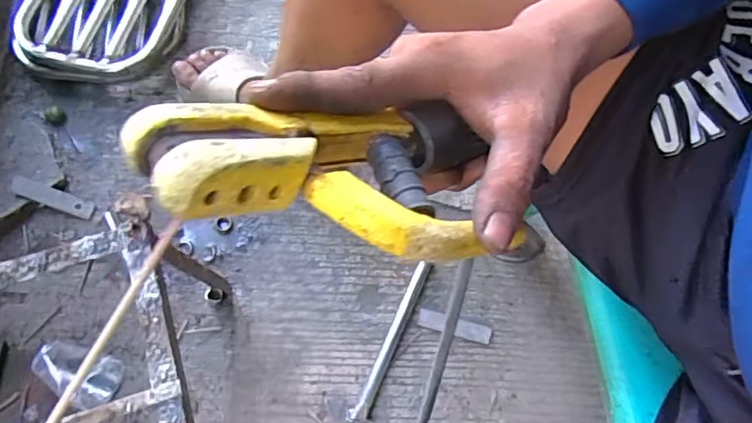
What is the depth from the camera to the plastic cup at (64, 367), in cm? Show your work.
Opposite edges: (32, 359), (118, 391)
Actual size across the line of sight ≈ 12.0 cm
Size in the image = √((118 − 32)² + (391 − 359)²) = 92 px
Focal length ≈ 570 px
Depth = focal length × actual size ÷ size in the image = 570 × 12.0 ÷ 92 = 74.3 cm
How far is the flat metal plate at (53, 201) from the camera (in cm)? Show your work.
Opposite edges: (12, 183), (96, 212)
Actual size across the line of sight ≈ 13.2 cm
Size in the image = √((96 − 12)² + (212 − 183)²) = 89 px
Depth = focal length × actual size ÷ size in the image = 570 × 13.2 ÷ 89 = 84.5 cm
